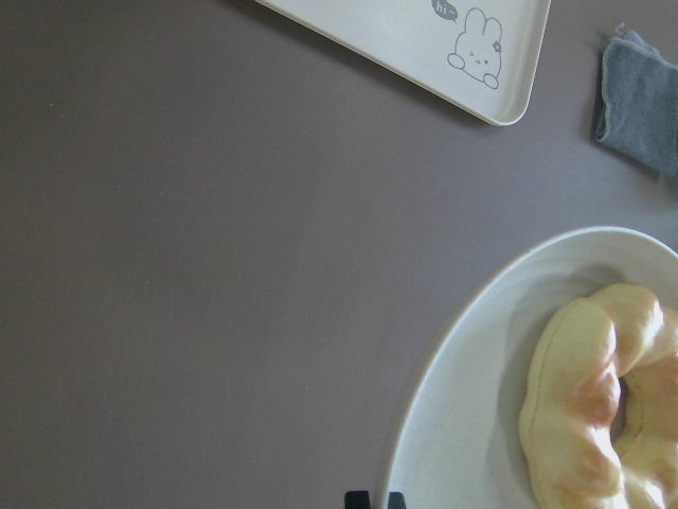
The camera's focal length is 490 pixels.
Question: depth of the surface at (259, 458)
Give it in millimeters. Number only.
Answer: 354

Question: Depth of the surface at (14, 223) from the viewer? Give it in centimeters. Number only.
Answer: 28.9

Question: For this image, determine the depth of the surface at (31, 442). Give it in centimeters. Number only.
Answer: 29.2

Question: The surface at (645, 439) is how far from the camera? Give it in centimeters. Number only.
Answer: 21.5

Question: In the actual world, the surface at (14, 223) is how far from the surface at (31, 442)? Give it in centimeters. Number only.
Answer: 13.1

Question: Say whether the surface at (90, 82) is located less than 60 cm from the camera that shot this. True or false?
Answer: true

